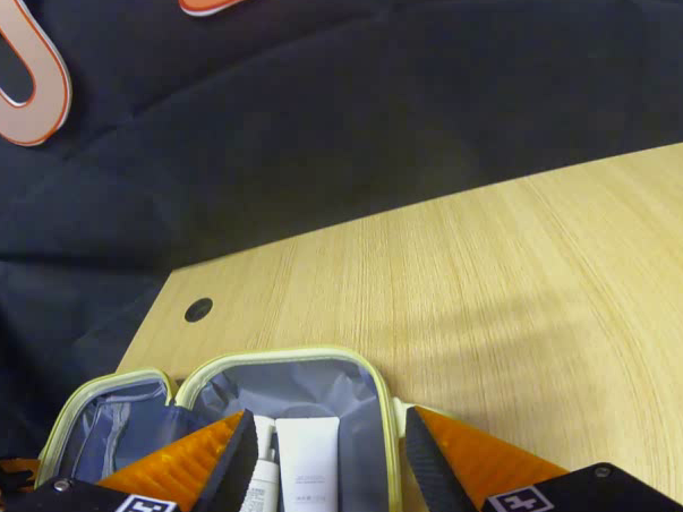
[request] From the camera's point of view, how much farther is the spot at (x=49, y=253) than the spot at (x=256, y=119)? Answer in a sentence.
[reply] The distance from the camera to the spot at (x=49, y=253) exceeds that to the spot at (x=256, y=119) by 16.7 cm.
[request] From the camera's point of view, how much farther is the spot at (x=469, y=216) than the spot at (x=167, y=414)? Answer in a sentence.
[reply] The distance from the camera to the spot at (x=469, y=216) exceeds that to the spot at (x=167, y=414) by 17.3 cm.
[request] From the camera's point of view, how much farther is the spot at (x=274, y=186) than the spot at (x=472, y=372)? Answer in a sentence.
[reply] The distance from the camera to the spot at (x=274, y=186) exceeds that to the spot at (x=472, y=372) by 17.9 cm.
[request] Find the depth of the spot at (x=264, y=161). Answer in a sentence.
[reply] The distance from the camera to the spot at (x=264, y=161) comes out to 43.9 cm.
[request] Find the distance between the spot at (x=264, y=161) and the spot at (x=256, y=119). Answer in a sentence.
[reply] Between the spot at (x=264, y=161) and the spot at (x=256, y=119), the distance is 6.8 cm.
